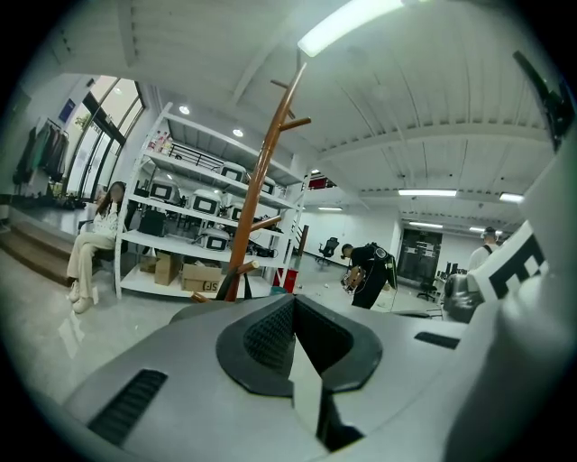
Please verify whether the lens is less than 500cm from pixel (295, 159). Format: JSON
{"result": true}
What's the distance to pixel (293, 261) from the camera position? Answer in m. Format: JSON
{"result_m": 4.678}
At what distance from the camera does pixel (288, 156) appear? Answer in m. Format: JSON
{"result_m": 2.625}
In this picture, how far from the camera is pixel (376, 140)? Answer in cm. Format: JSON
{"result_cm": 169.8}
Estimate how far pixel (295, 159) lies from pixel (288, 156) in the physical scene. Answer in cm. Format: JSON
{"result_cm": 30.0}
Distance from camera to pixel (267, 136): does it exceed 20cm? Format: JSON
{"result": true}
